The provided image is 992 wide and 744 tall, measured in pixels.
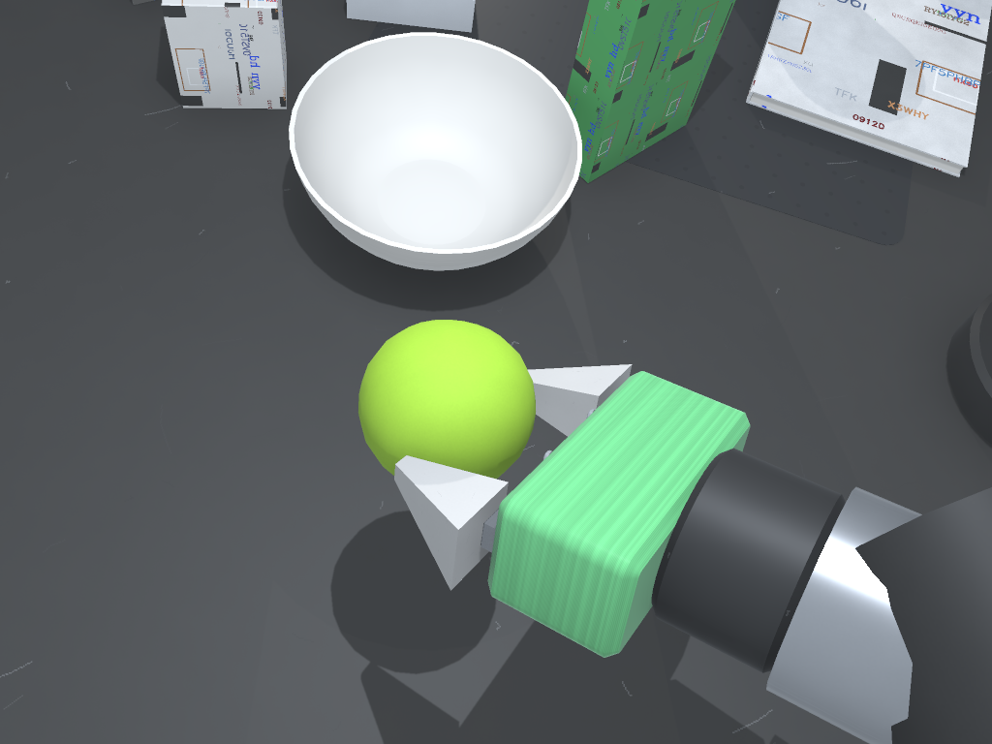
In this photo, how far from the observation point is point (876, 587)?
0.30 m

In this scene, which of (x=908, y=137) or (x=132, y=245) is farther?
(x=908, y=137)

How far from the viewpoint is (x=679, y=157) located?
27.52 inches

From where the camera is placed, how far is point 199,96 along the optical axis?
2.163ft

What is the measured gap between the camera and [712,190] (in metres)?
0.69

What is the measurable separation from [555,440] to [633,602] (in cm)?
26.5

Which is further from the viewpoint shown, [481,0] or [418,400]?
[481,0]

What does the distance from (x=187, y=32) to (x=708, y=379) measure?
389 millimetres

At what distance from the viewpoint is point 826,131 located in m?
0.73

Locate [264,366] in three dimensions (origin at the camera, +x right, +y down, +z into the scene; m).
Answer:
(-0.135, -0.003, 0.578)

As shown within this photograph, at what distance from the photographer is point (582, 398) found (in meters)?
0.40

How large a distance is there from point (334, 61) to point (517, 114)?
0.12 metres

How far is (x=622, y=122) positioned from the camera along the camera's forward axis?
0.64 m

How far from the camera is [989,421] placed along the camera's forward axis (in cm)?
59.8

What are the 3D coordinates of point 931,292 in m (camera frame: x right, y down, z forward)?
(0.294, -0.054, 0.666)

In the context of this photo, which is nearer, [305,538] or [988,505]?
[988,505]

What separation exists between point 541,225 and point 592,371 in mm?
177
